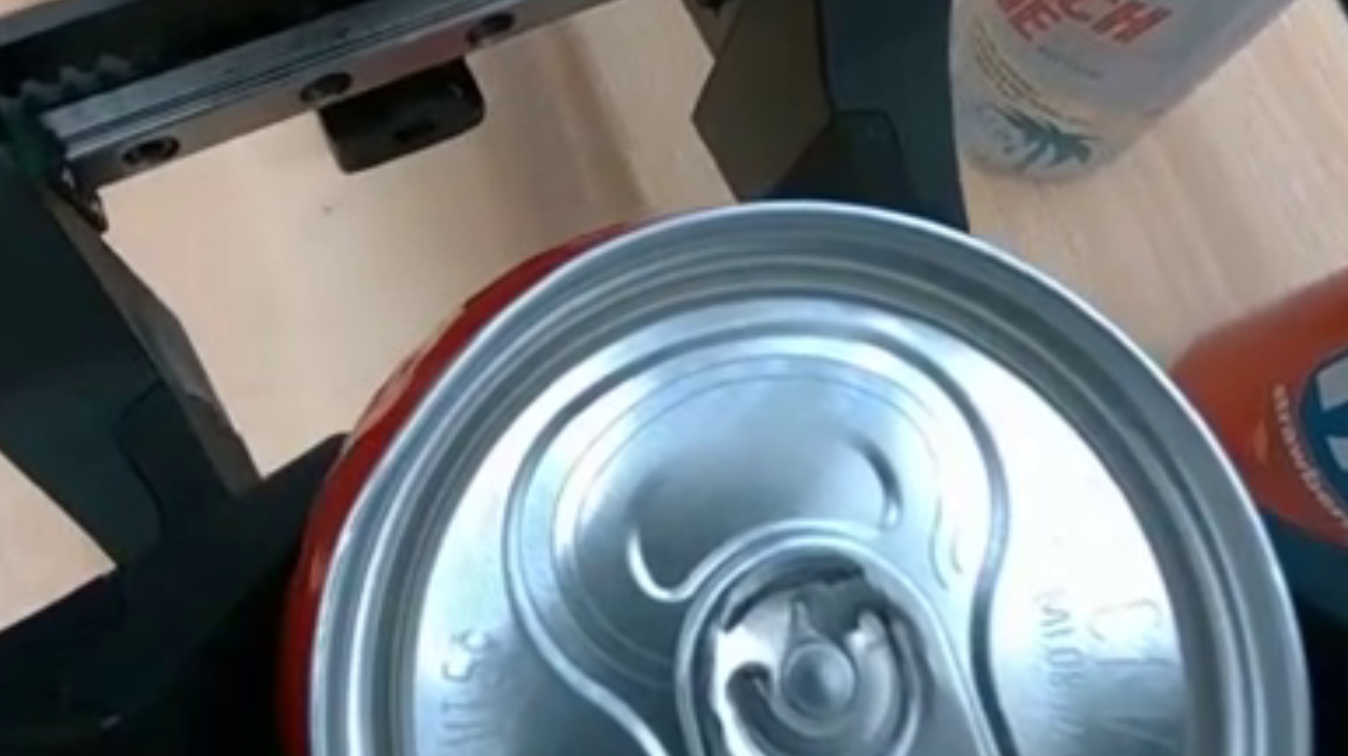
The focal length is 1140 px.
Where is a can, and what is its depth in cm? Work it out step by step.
Position in the image: (793, 621)
Endpoints: (302, 556), (1268, 551)
Size in the image = sqrt((1268 - 302)**2 + (556 - 551)**2) = 966 px
Real size ~ 5.7 cm
Depth = focal length * real size / size in the image = 1140 * 5.7 / 966 = 6.7 cm
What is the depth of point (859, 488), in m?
0.065
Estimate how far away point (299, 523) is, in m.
0.084
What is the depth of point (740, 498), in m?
0.064
